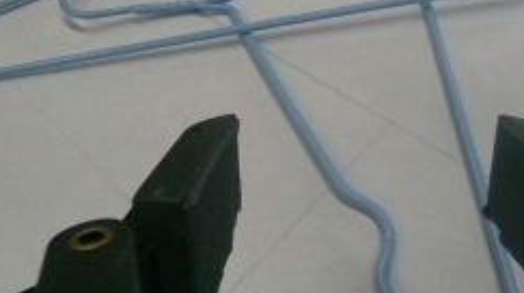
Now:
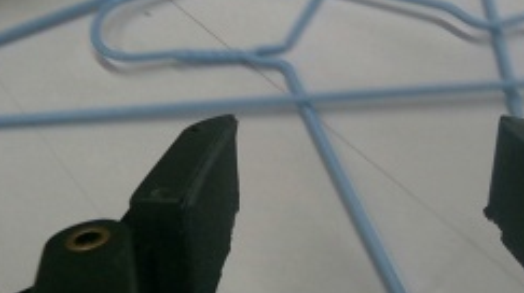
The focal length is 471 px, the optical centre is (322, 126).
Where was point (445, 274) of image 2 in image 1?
[367, 145]
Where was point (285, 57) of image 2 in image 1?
[230, 3]
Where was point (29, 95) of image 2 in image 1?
[5, 56]
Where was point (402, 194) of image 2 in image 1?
[330, 91]
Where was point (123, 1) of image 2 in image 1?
out of view
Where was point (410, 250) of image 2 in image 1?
[337, 131]
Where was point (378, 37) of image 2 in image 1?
out of view
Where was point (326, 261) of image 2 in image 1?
[264, 147]
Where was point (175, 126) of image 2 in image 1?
[134, 63]
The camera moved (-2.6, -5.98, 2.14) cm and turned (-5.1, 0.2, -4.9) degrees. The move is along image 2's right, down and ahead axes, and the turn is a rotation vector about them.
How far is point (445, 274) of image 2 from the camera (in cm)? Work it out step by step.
Same point in image 1: (367, 145)
Lens distortion: small
Corrected for the turn = (367, 145) rotated by (5.1, -0.2, 4.9) degrees = (365, 107)
Shift in y = 107 - 274 = -167 px
Pixels from centre = 107 - 126 = -19 px
Depth = (focal length * move down - pixels from centre * move ahead) / shift = (471 * (-5.98) - (-19) * 2.14) / (-167) = (-2816.58 - (-40.66)) / (-167) = -2775.92 / (-167) = 16.6 cm
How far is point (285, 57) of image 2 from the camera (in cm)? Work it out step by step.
Same point in image 1: (230, 3)
Lens distortion: small
Corrected for the turn = (230, 3) rotated by (5.1, -0.2, 4.9) degrees = (239, -51)
Shift in y = -51 - 57 = -108 px
Pixels from centre = -51 - 126 = -177 px
Depth = (focal length * move down - pixels from centre * move ahead) / shift = (471 * (-5.98) - (-177) * 2.14) / (-108) = (-2816.58 - (-378.78)) / (-108) = -2437.8 / (-108) = 22.6 cm
